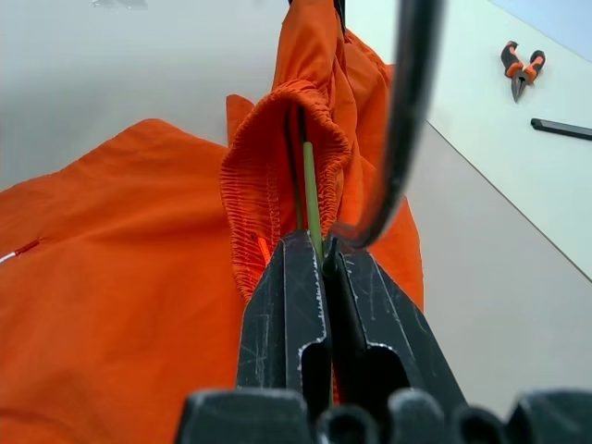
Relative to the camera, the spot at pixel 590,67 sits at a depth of 20.7 in.
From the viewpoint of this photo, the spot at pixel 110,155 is 10.3 in away.
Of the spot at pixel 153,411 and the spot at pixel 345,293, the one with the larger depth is the spot at pixel 153,411.
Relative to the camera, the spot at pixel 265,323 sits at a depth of 2.5 in.
